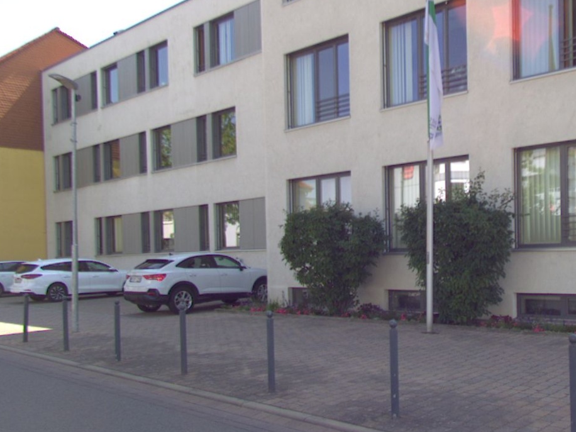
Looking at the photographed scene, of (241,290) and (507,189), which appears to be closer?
(507,189)

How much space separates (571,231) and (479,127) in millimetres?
2776

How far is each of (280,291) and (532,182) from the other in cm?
753

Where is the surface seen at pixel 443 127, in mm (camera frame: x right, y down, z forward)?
(2717, -1513, 10790)

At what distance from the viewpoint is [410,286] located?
1367cm

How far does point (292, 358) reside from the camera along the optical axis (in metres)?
9.33

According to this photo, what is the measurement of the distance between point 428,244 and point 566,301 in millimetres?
2994

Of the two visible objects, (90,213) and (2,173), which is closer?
(90,213)

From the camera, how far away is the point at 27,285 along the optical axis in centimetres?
2284

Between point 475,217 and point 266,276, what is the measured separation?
894 cm

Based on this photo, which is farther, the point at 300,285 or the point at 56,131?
the point at 56,131

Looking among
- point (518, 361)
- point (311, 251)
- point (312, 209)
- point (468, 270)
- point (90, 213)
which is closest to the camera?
point (518, 361)

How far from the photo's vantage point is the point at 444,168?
13710 millimetres

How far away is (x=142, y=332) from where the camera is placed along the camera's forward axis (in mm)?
13632

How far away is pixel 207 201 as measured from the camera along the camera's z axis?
2421cm

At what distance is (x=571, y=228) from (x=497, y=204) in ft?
4.82

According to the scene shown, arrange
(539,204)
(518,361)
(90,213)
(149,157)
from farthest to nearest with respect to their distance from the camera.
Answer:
(90,213)
(149,157)
(539,204)
(518,361)

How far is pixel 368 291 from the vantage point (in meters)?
14.6

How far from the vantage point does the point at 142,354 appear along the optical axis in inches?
414

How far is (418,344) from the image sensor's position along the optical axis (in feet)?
32.3

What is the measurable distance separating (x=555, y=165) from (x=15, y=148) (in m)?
29.3

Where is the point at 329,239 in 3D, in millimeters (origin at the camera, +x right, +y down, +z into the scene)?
(914, 487, 13184)

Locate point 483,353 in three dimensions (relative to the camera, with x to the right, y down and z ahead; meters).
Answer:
(2.82, 1.93, 8.65)
